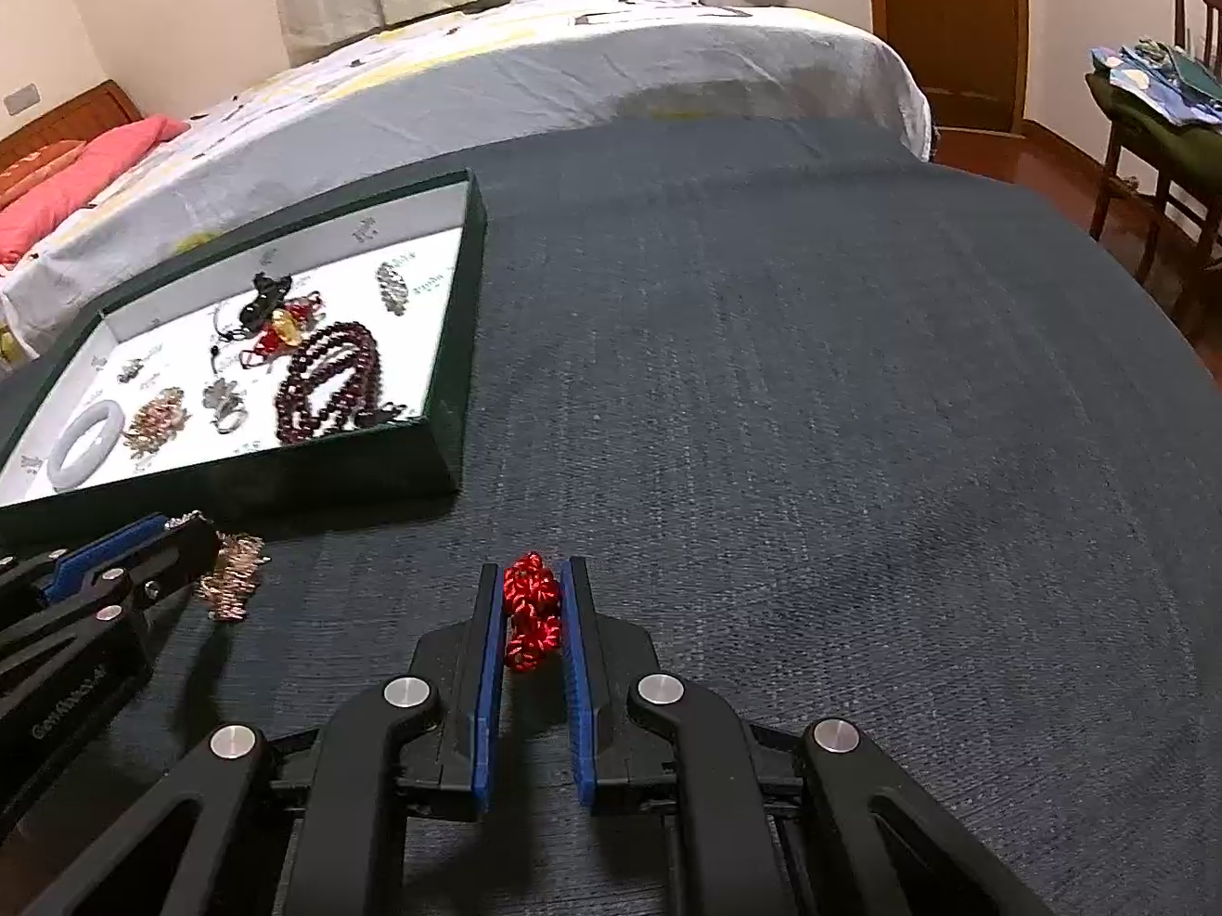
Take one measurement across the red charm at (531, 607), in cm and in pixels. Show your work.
True size ≈ 2.6 cm
Edge pixels: (530, 552), (534, 668)
Apparent size = √((534 - 530)² + (668 - 552)²) = 116 px
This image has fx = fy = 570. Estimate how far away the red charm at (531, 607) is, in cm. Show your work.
Depth = focal length · true size / apparent size = 570 · 2.6 / 116 = 12.8 cm
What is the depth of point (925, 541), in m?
0.136
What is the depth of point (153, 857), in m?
0.043
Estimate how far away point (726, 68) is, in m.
0.440
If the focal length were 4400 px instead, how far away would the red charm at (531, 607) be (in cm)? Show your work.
Depth = focal length · true size / apparent size = 4400 · 2.6 / 116 = 98.6 cm
